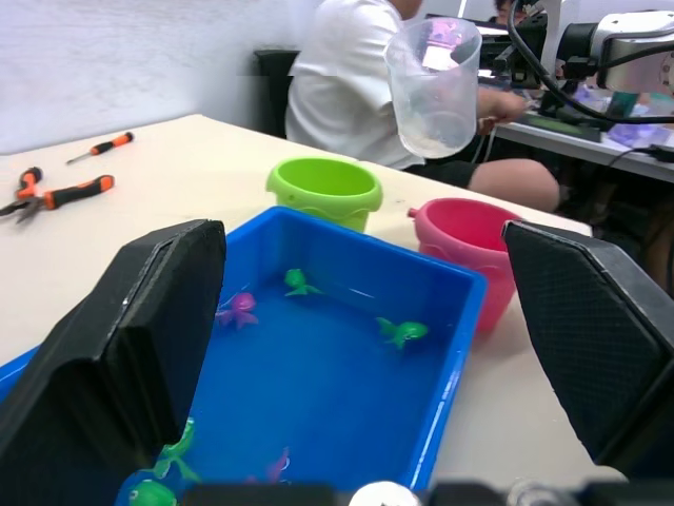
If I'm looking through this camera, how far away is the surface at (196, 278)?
7.6 cm

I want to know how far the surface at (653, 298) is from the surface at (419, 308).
26.6 cm

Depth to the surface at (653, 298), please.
6.1 cm

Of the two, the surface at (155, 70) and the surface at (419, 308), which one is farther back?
The surface at (155, 70)

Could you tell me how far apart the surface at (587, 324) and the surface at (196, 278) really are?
6.8 cm

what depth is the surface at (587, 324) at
6.8 cm

